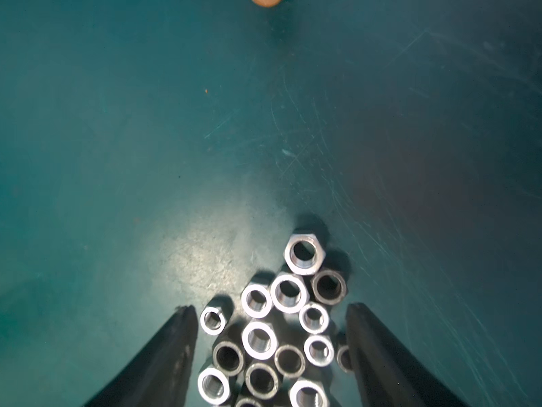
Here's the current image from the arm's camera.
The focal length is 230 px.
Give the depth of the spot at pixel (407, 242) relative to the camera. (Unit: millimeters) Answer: 143 mm
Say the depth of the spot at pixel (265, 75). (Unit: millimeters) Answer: 154 mm
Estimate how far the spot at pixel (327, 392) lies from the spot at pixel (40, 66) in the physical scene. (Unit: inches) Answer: 12.9 in
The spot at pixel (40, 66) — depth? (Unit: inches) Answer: 7.4 in
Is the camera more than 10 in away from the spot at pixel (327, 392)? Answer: no
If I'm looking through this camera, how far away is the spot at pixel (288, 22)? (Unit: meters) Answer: 0.149 m
